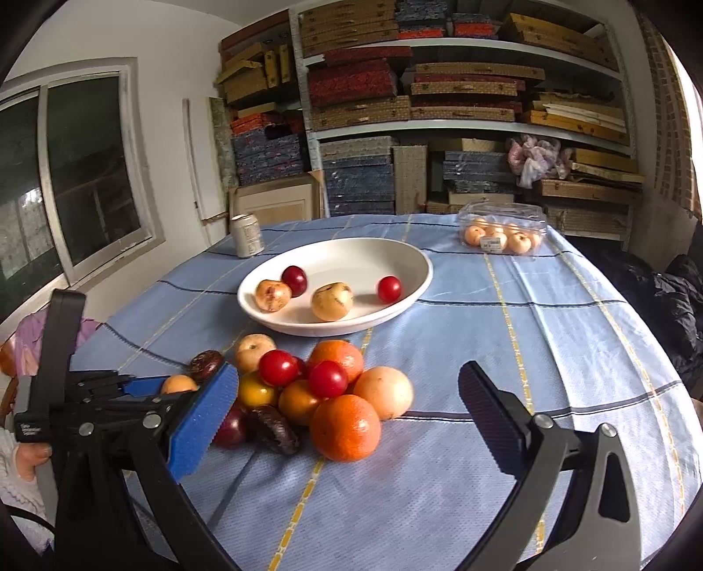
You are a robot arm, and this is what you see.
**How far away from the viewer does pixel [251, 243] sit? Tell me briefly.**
Around 55.0 cm.

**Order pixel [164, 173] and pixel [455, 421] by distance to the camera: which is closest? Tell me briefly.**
That's pixel [455, 421].

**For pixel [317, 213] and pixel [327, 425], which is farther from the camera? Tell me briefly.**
That's pixel [317, 213].

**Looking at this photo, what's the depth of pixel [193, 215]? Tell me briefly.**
Roughly 140.5 cm.

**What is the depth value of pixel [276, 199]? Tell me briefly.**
Somewhere near 146.6 cm.

